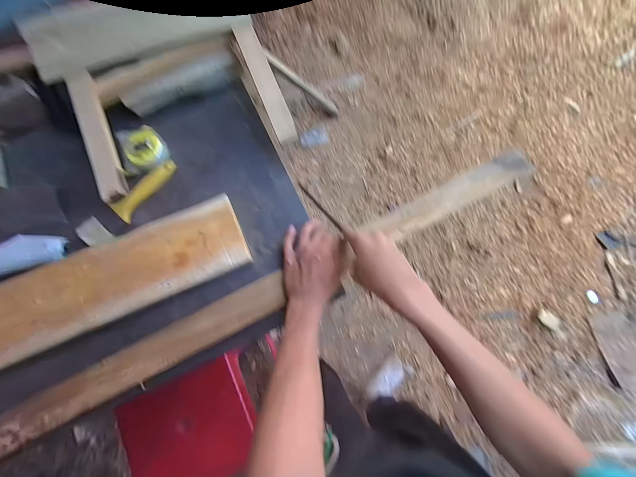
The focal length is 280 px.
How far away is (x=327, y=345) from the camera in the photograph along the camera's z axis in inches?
41.80

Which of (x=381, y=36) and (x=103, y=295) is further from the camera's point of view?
(x=381, y=36)

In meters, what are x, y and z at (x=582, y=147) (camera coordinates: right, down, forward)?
(1.101, -0.378, 1.161)

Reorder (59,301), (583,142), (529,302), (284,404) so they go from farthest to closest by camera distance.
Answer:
(583,142), (529,302), (59,301), (284,404)

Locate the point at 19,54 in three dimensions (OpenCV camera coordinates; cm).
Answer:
(-52.6, -32.4, 49.1)

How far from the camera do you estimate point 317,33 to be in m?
1.20

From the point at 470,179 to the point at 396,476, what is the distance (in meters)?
0.42

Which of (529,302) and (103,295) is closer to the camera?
(103,295)

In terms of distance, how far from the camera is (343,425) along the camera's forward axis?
1.757 ft

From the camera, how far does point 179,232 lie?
1.392 ft

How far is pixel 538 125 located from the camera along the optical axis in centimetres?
117.0

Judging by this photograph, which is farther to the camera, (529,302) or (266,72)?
(529,302)

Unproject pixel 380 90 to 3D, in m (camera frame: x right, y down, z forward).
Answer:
(0.277, -0.662, 1.245)

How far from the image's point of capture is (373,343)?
1060 millimetres

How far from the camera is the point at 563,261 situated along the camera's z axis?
3.523ft

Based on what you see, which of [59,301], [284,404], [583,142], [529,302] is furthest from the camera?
[583,142]

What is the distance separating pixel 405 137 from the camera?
1205mm

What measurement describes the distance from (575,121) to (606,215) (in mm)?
419

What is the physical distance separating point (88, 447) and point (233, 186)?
1.18 metres

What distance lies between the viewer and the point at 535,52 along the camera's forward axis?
49.79 inches

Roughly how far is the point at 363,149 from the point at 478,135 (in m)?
0.48

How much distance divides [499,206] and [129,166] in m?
1.22

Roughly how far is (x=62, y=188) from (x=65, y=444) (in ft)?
3.56
